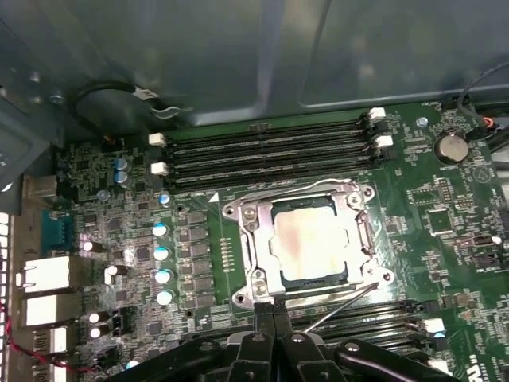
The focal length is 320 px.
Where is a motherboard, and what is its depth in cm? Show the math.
Position in the image: (183, 227)
Edges: (41, 242), (503, 241)
Size in pixels = √((503 - 41)² + (242 - 241)²) = 462 px
Real size ≈ 28.7 cm
Depth = focal length × real size / size in pixels = 320 × 28.7 / 462 = 19.9 cm
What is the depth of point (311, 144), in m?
0.22
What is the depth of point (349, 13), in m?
0.14
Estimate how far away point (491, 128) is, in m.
0.21
